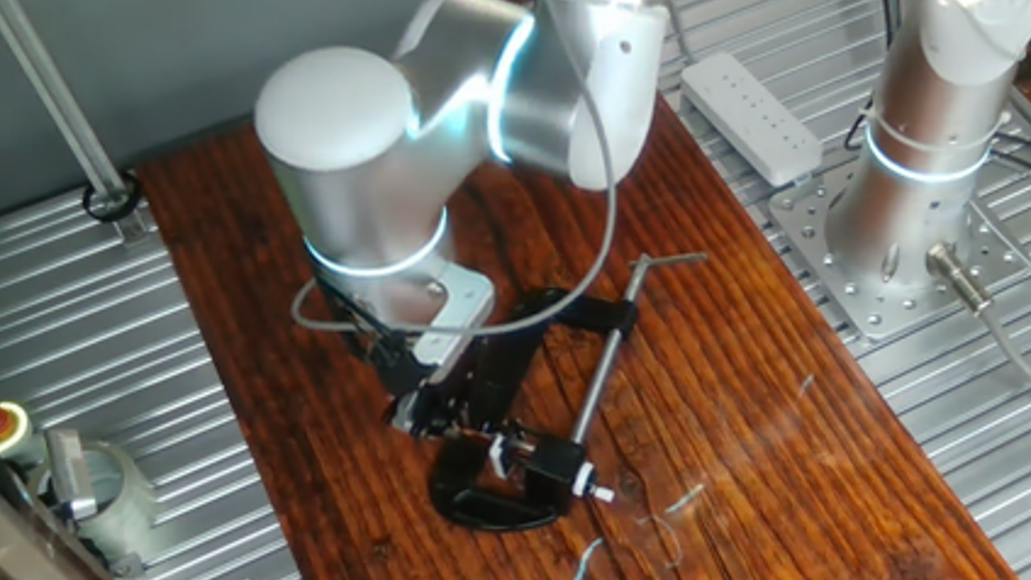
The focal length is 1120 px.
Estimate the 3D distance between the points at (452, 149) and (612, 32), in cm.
13.0
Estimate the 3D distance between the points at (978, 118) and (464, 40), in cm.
52.9
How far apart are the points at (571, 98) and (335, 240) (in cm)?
18.1
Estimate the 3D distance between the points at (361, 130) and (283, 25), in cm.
8.3
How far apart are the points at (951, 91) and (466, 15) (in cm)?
47.4
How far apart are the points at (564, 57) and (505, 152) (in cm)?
8.1
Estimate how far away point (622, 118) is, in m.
0.736
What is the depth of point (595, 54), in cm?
72.0
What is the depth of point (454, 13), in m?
0.747
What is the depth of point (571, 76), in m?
0.724
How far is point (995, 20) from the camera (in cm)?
93.9
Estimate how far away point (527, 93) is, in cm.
73.3
